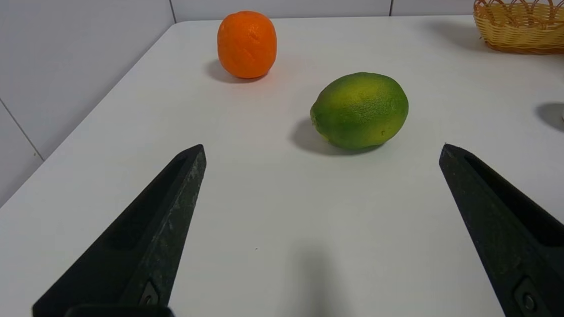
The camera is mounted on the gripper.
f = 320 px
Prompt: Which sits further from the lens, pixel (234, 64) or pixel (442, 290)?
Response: pixel (234, 64)

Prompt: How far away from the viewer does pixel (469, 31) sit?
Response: 20 inches

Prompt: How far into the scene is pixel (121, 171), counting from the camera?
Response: 12 inches

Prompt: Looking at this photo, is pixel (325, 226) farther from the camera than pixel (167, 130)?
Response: no

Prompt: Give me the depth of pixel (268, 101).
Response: 15 inches

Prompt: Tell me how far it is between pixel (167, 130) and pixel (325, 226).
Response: 8 inches

